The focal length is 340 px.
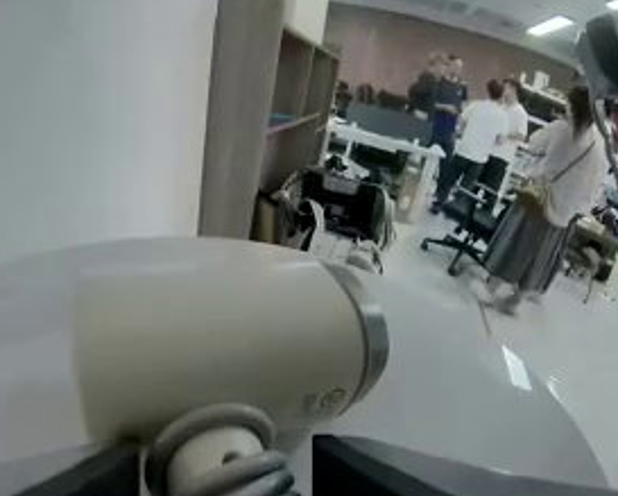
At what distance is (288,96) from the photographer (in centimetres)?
97.2

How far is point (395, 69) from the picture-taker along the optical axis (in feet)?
16.98

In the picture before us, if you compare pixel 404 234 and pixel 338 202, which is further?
pixel 404 234

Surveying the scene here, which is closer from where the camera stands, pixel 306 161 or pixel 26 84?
pixel 26 84

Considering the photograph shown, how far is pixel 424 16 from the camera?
488.9cm

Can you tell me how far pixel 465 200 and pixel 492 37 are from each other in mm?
3632

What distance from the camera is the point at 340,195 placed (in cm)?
125.8

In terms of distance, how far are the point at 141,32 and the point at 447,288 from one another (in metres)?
2.65

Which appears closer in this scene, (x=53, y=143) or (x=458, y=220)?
(x=53, y=143)

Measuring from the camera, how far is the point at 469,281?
2839 millimetres

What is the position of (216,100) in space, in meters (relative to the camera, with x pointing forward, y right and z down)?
(0.701, -0.191, -0.326)

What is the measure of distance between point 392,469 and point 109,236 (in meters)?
0.56

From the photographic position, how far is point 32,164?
1.039 feet

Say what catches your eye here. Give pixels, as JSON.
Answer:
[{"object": "cream hair dryer", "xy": [220, 352]}]

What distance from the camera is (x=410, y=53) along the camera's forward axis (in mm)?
5067

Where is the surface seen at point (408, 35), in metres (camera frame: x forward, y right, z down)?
(4.977, 1.646, -3.261)

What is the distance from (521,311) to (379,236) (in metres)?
2.22

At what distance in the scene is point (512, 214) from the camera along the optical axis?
228.2cm
